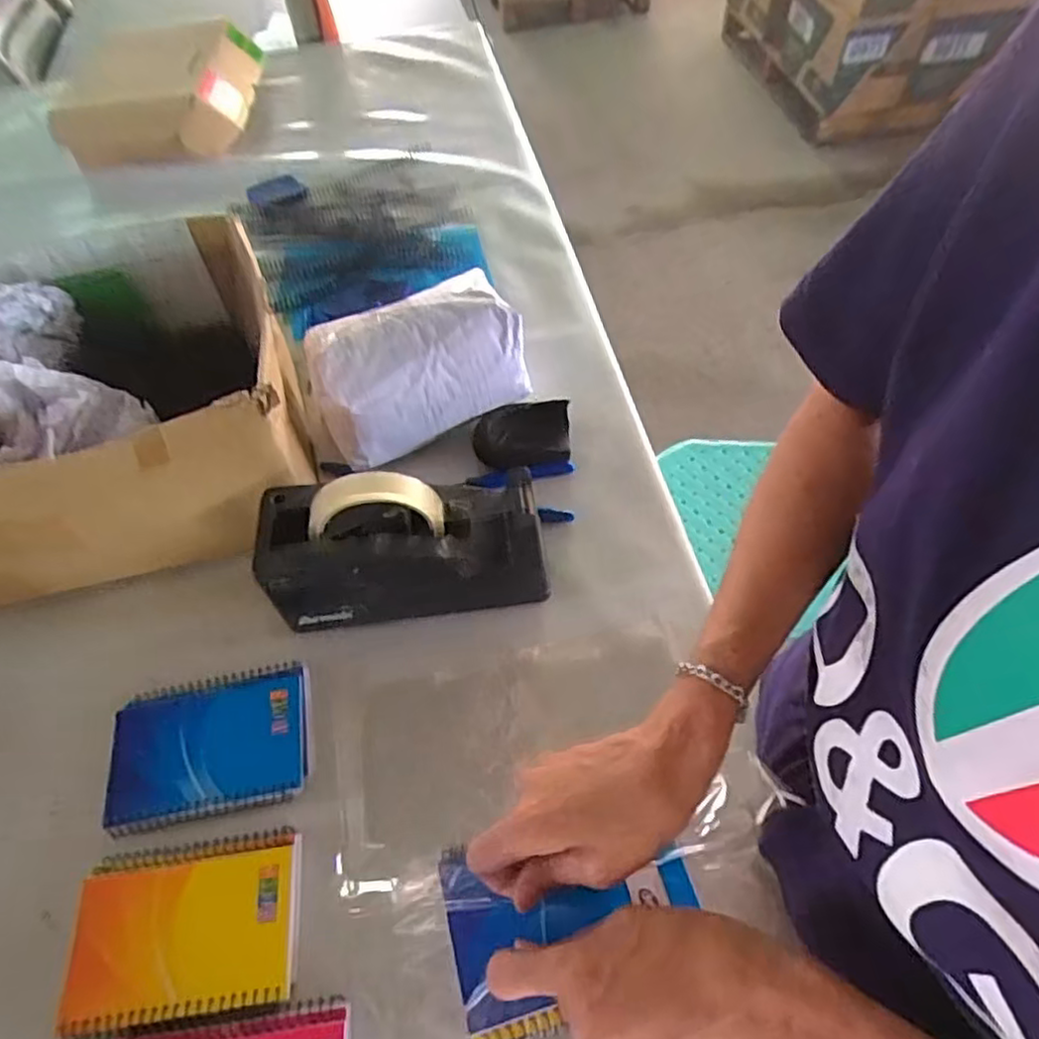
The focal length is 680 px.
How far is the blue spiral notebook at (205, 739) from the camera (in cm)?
47.6
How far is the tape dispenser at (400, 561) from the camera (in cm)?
50.7
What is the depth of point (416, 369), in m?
0.560
